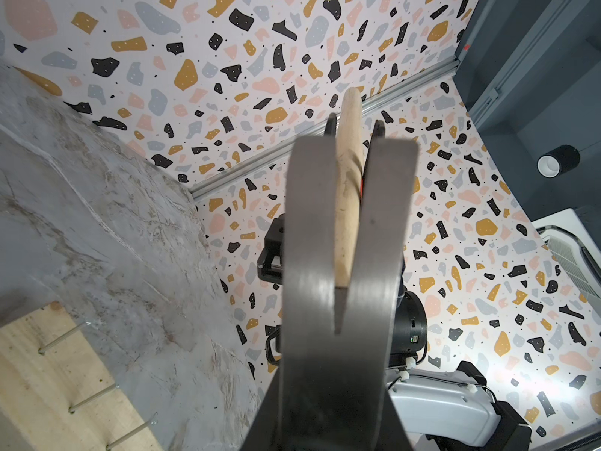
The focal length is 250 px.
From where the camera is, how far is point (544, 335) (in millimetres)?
687

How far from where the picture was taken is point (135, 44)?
17.33 inches

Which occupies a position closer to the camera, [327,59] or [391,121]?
[327,59]

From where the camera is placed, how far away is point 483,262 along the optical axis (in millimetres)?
742

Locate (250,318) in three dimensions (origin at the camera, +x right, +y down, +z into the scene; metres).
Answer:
(-0.145, 0.259, 0.753)

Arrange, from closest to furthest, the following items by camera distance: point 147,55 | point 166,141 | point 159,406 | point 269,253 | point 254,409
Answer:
point 269,253 < point 159,406 < point 147,55 < point 254,409 < point 166,141

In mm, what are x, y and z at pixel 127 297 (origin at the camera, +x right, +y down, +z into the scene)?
(-251, 99, 381)

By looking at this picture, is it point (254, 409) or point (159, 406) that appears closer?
point (159, 406)

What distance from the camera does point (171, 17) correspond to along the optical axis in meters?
0.425

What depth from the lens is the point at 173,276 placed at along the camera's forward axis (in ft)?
1.670

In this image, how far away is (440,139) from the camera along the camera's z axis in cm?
81.8

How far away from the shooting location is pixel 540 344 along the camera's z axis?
68.2cm

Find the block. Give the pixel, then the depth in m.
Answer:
[27,394], 0.197 m

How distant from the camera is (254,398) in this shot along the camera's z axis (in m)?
0.614

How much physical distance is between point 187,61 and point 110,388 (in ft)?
1.630

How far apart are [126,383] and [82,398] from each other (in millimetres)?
102

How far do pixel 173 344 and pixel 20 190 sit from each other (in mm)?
274

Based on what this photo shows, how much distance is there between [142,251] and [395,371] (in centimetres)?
43.5
